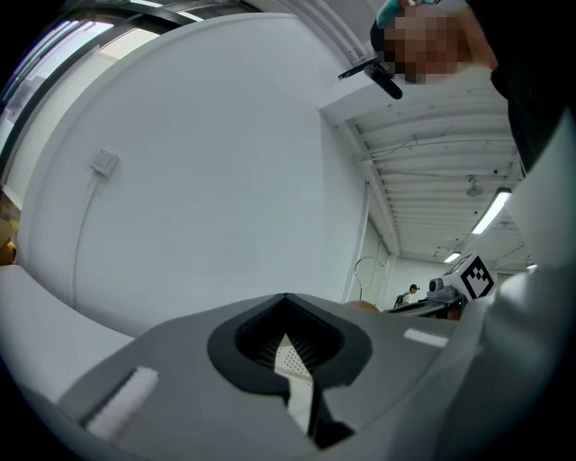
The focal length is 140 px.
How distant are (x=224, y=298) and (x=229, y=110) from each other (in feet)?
2.898

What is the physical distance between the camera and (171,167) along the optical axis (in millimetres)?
387

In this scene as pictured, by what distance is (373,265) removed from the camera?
282.7cm

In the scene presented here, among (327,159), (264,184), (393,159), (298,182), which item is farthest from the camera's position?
(393,159)

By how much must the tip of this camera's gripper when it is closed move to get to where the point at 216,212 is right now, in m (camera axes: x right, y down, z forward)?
(-0.296, -0.119, 0.403)

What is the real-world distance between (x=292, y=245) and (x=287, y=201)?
0.260m

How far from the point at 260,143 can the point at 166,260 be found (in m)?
0.673

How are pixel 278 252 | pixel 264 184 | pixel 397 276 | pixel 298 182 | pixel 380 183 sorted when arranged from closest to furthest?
pixel 264 184
pixel 278 252
pixel 298 182
pixel 380 183
pixel 397 276

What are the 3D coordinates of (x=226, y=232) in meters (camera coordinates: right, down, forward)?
(-0.258, 0.015, 0.543)

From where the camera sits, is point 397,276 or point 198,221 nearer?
point 198,221

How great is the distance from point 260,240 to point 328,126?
1.178 meters

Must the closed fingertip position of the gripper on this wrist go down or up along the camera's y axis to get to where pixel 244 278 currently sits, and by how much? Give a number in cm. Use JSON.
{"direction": "down", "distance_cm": 18.0}

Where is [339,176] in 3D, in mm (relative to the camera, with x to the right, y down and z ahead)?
(484, -494, 1168)

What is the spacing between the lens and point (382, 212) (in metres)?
2.294

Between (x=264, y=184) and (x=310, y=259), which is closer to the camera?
(x=264, y=184)

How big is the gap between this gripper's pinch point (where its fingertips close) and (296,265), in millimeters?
739

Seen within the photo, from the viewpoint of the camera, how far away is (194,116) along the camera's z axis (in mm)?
406

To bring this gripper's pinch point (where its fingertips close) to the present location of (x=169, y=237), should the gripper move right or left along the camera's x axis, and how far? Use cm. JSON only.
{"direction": "left", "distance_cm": 43.4}

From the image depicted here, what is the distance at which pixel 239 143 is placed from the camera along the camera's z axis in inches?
21.80

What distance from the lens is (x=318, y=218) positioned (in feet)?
3.136

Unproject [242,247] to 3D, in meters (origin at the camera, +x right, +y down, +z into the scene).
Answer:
(-0.203, 0.082, 0.593)

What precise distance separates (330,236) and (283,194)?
1.874ft

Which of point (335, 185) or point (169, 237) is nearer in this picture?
point (169, 237)

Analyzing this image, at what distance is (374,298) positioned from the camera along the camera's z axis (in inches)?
137.13

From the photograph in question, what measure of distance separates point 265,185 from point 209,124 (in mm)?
385

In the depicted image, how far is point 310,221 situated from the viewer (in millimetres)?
906

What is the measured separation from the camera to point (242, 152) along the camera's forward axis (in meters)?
0.568
